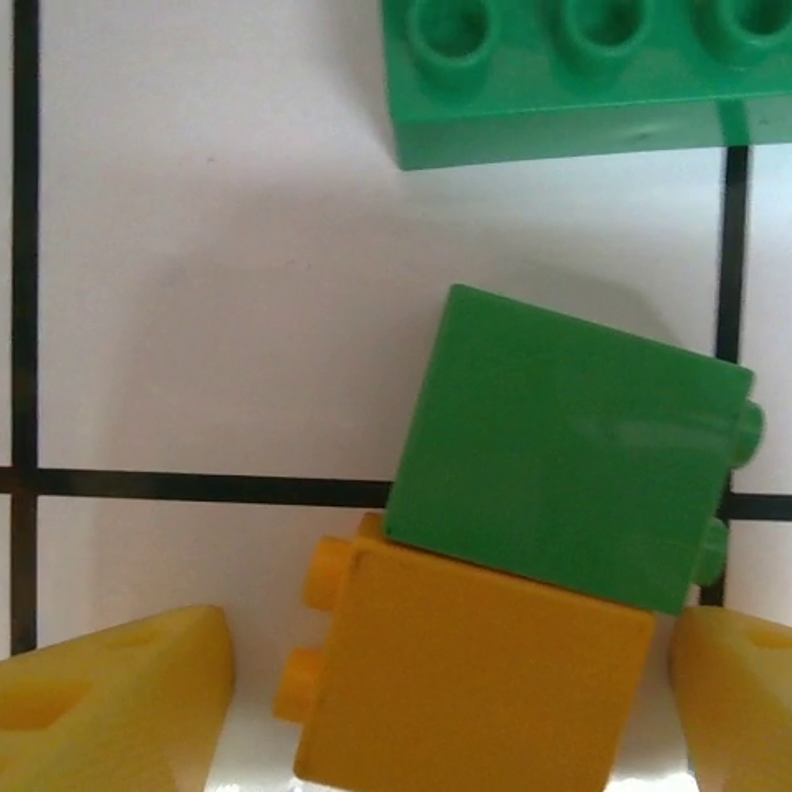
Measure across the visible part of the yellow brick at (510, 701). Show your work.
Real size ≈ 3.8 cm
Edge pixels: (328, 644), (619, 736)
Size in the image = √((619 - 328)² + (736 - 644)²) = 305 px
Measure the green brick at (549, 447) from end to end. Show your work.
Real size ≈ 3.8 cm
Edge pixels: (415, 409), (718, 497)
Size in the image = √((718 - 415)² + (497 - 409)²) = 316 px
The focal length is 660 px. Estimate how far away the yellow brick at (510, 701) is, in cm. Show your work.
Depth = focal length × real size / size in the image = 660 × 3.8 / 305 = 8.2 cm
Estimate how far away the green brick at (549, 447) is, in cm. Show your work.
Depth = focal length × real size / size in the image = 660 × 3.8 / 316 = 7.9 cm
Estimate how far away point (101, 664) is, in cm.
7.2
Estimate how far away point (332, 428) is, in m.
0.092
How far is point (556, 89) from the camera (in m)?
0.072
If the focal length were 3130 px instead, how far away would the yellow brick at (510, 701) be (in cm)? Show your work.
Depth = focal length × real size / size in the image = 3130 × 3.8 / 305 = 39.0 cm
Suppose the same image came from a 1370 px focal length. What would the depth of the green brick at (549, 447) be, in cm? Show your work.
Depth = focal length × real size / size in the image = 1370 × 3.8 / 316 = 16.5 cm
